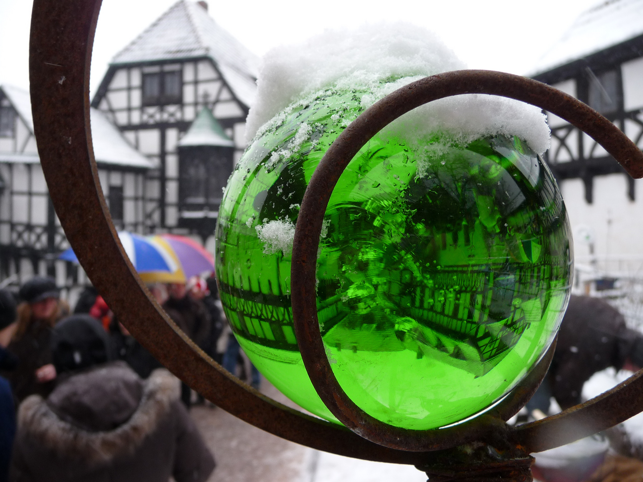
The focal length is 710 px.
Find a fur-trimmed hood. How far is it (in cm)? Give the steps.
Pixel: (99, 420)
Opposite edges: (23, 432), (177, 392)
Size in pixels = √((177 - 23)² + (432 - 392)²) = 159 px
Real size ≈ 53.8 cm
Distance = focal length × real size / size in pixels = 710 × 53.8 / 159 = 240.2 cm
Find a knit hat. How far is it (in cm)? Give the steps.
Pixel: (79, 344)
Opposite edges: (53, 359), (104, 330)
Size in pixels = √((104 - 53)² + (359 - 330)²) = 59 px
Real size ≈ 21.5 cm
Distance = focal length × real size / size in pixels = 710 × 21.5 / 59 = 258.7 cm
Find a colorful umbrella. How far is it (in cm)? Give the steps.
Pixel: (144, 259)
Opposite edges: (64, 251), (181, 268)
Size in pixels = √((181 - 64)² + (268 - 251)²) = 118 px
Real size ≈ 81.7 cm
Distance = focal length × real size / size in pixels = 710 × 81.7 / 118 = 491.6 cm
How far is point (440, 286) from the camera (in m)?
1.189
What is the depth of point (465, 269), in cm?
118.9
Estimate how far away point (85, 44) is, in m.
1.195
